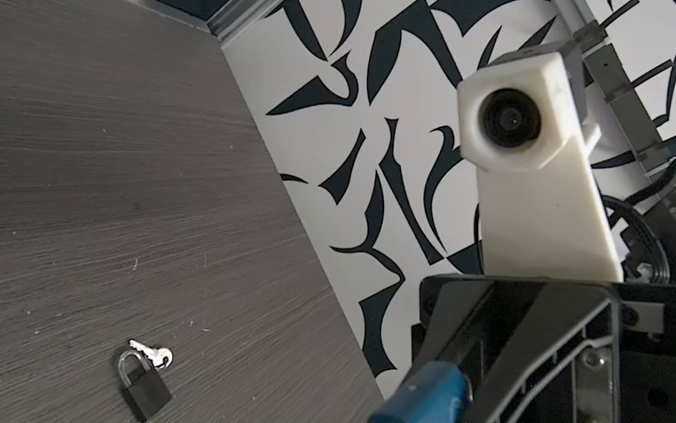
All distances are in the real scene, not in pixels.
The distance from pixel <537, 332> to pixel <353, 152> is 64.7 cm.
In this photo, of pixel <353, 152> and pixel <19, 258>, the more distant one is pixel <353, 152>.
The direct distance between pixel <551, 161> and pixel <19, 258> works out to 36.0 cm.
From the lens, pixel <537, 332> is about 14.8 cm away.
